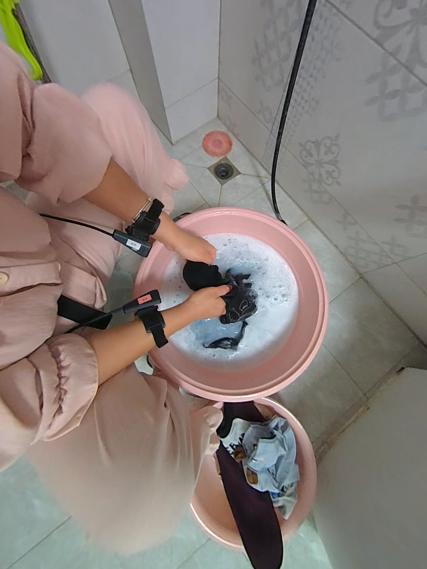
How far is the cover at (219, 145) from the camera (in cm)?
88.0
